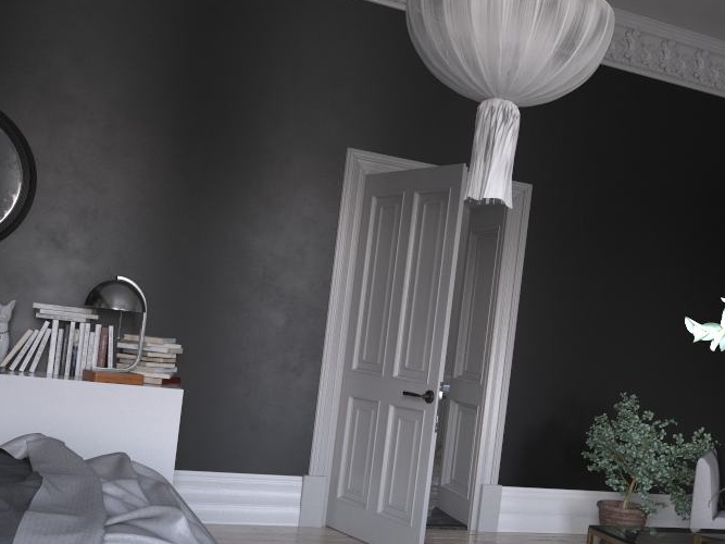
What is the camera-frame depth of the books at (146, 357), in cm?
572.7
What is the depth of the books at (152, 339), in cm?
570.8
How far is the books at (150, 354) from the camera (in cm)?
572.3
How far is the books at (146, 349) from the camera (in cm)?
573.0
